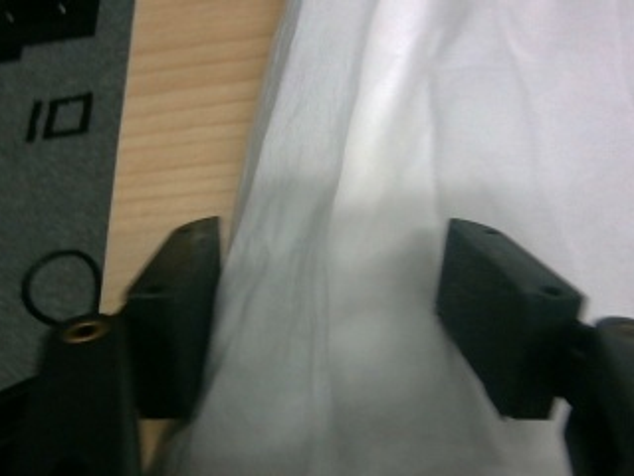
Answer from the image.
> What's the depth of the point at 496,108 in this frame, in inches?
5.0 inches
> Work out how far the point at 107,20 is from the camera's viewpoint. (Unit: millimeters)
1118 millimeters
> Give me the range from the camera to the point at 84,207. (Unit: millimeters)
856 millimeters
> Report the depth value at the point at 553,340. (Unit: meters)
0.072 meters
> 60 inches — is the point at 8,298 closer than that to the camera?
yes
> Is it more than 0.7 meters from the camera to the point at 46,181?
yes
